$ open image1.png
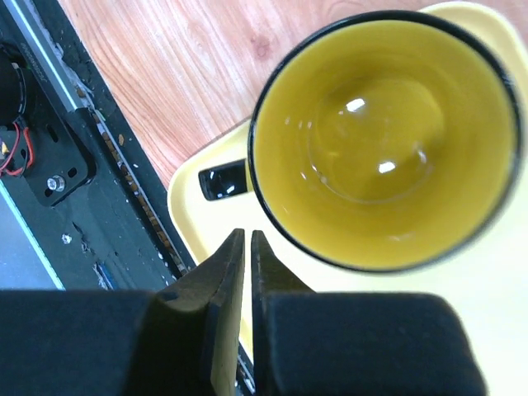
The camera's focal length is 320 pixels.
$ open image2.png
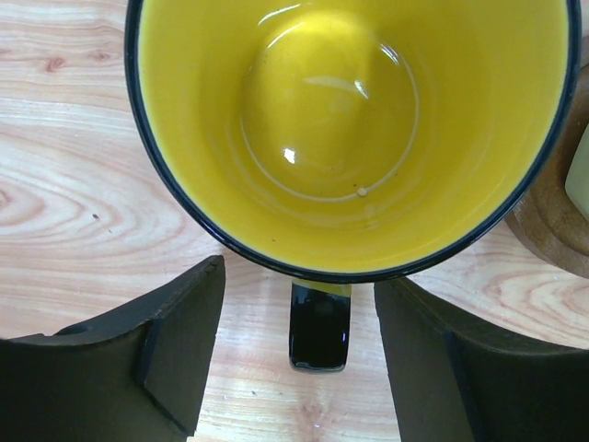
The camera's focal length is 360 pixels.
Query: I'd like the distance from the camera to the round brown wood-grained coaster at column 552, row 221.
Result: 15.5 cm
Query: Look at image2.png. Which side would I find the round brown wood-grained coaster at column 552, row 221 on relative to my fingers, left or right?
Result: right
